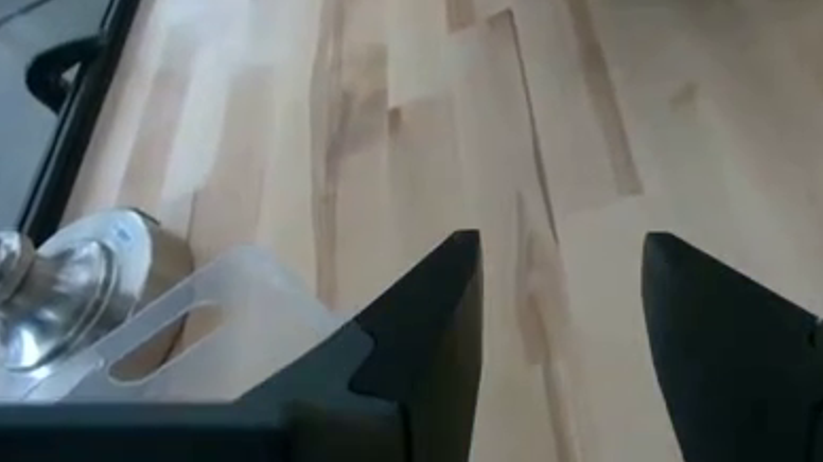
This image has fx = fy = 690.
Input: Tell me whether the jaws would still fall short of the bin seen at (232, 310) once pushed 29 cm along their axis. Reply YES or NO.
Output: NO.
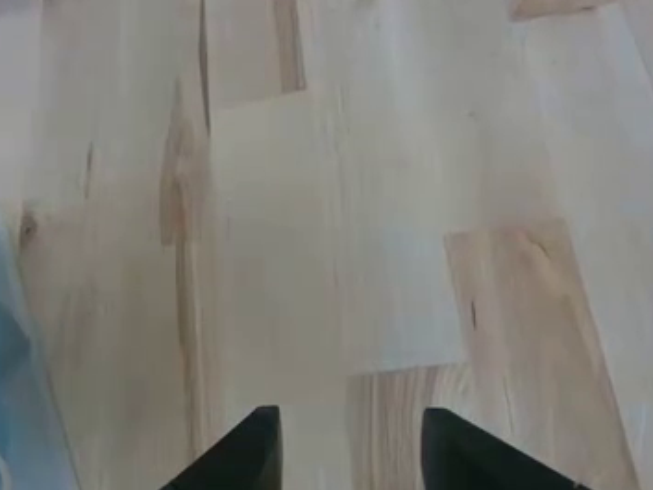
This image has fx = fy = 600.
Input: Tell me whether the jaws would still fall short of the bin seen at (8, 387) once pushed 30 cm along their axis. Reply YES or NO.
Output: NO.
